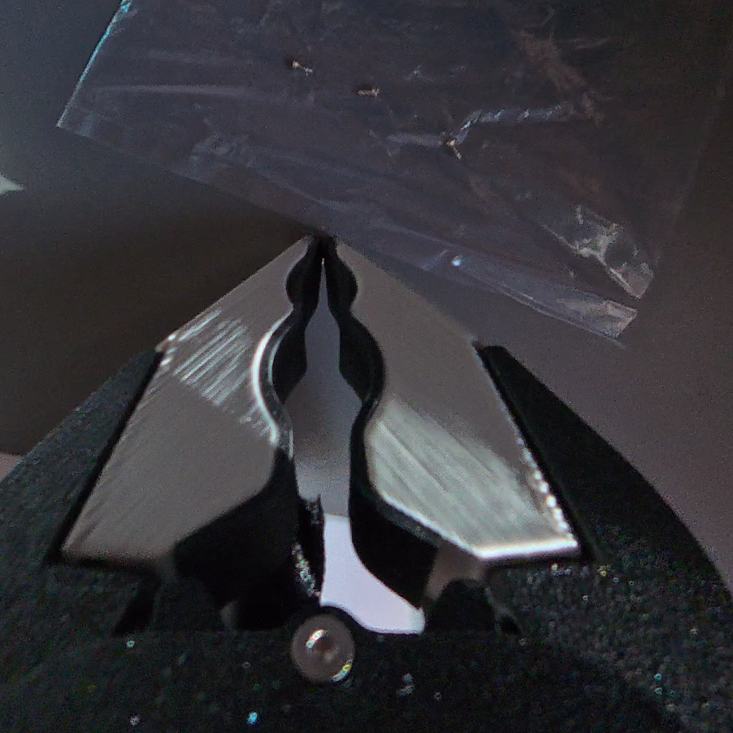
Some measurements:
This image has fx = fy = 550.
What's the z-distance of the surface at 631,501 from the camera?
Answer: about 7.5 centimetres
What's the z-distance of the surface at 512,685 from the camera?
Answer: about 5.4 centimetres
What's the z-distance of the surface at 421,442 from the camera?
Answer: about 8.1 centimetres
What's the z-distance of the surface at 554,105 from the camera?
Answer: about 15.2 centimetres
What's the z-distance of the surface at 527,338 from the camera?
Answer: about 15.2 centimetres
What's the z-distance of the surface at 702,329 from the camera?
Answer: about 15.2 centimetres
